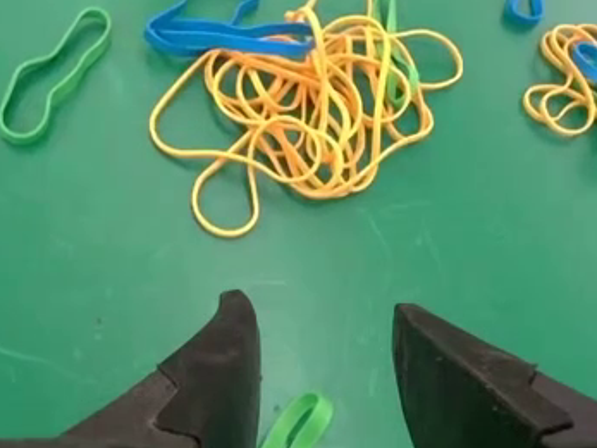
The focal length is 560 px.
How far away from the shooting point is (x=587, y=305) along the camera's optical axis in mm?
245

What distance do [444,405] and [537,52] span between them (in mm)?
292

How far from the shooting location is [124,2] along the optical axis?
269 mm

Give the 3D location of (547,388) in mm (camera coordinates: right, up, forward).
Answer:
(32, -21, 72)

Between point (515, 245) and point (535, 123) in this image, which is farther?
point (535, 123)

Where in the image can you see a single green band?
(288, 447)

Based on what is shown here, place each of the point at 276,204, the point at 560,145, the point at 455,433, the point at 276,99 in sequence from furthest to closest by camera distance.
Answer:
the point at 560,145 > the point at 276,99 > the point at 276,204 > the point at 455,433

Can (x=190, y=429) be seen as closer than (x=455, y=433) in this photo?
Yes

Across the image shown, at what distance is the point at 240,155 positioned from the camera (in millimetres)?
234

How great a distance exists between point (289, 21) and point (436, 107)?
3.29 inches

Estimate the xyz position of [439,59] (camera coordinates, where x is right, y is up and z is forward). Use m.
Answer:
(0.075, 0.087, 0.300)

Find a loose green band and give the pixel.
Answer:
(55, 73)

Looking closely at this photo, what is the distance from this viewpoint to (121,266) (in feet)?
0.670

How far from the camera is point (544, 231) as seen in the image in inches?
10.20

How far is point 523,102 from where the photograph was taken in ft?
0.976

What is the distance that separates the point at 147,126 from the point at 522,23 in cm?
23.0

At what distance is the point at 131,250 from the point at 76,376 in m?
0.049

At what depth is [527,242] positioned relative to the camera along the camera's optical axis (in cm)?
25.4

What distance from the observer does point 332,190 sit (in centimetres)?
23.7
